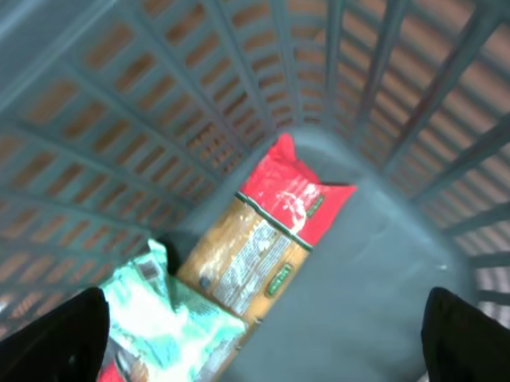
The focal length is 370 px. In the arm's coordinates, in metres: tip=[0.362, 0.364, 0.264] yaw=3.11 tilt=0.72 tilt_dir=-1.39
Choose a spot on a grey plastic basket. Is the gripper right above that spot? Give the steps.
Grey plastic basket: at (93, 98)
Spot straight below the gripper: (307, 283)
Gap right in the image ≈ -0.095 m
Gap up in the image ≈ 0.095 m
Image right, in the arm's axes = (cos(yaw), sin(yaw)) = (cos(3.11), sin(3.11)) = (-1.000, 0.032)
Image up, in the arm's axes = (-sin(yaw), cos(yaw)) = (-0.032, -1.000)
Move = gap right · image right + gap up · image up = -0.095 · (-1.000, 0.032) + 0.095 · (-0.032, -1.000) = (0.092, -0.098) m
Target = tip + move = (0.362, 0.364) + (0.092, -0.098) = (0.454, 0.266) m
Length of the move = √(0.092² + (-0.098)²) = 0.134 m
Lined up (within 0.02 m)? 0.134 ≥ 0.02, so no
